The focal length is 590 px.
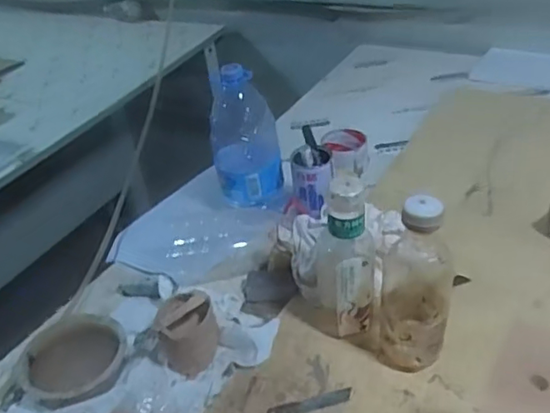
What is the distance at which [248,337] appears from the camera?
72.0 cm

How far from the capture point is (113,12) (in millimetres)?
1809

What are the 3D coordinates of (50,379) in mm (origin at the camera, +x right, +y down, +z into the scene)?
(-271, 209, 712)

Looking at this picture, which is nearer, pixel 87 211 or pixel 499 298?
pixel 499 298

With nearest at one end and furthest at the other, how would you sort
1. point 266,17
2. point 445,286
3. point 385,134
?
point 445,286 < point 385,134 < point 266,17

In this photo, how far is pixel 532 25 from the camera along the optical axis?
1327mm

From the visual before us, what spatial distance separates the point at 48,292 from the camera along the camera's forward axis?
1883mm

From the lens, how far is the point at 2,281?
1719 mm

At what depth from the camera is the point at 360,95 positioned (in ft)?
4.169

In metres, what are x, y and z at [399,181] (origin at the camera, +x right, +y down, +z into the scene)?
(0.203, -0.041, 0.961)

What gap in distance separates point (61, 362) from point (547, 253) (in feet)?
2.134

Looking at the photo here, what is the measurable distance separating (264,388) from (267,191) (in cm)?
34.9

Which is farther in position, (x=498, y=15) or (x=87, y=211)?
(x=87, y=211)

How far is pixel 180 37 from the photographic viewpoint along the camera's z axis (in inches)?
63.71

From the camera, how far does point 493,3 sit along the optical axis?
52.74 inches

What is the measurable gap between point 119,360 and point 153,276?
15.3 cm

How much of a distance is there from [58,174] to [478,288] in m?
1.309

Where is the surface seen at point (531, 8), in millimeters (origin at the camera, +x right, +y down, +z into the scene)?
(573, -442, 1317)

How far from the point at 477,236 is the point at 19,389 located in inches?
25.05

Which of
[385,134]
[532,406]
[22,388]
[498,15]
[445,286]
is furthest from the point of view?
[498,15]

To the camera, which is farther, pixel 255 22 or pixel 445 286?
pixel 255 22

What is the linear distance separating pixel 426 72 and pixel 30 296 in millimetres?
1343

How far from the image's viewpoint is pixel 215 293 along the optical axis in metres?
0.789
